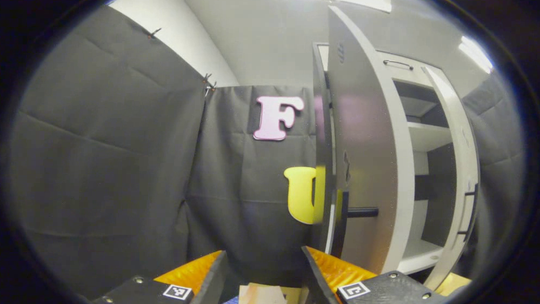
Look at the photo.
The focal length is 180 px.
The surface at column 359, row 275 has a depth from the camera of 0.078 metres.
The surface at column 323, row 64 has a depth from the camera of 0.456 metres.
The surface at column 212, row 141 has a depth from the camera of 1.015 metres.
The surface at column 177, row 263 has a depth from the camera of 0.670 metres.
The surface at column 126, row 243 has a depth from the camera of 0.449 metres.
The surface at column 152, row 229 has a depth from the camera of 0.610 metres.
